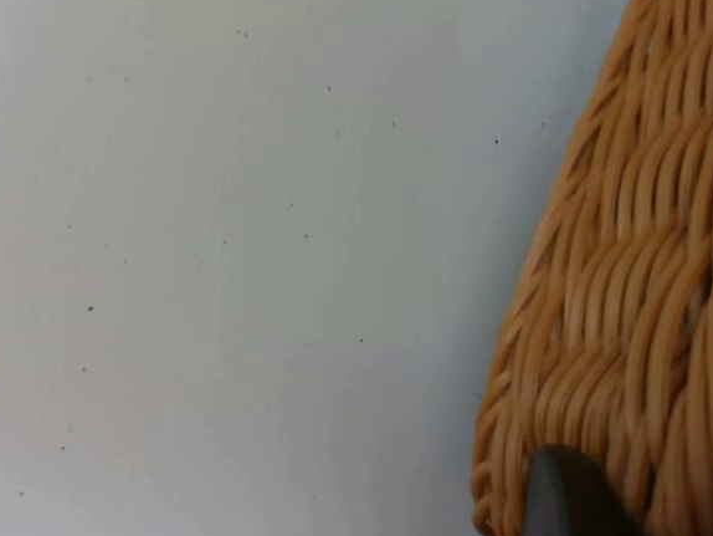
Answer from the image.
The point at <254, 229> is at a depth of 0.218 meters.
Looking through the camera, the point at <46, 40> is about 0.186 meters away.
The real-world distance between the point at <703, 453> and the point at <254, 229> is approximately 0.137 meters.
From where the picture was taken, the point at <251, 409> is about 0.213 meters away.
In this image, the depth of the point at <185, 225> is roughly 0.204 meters.
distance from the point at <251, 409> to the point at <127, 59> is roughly 0.099 meters
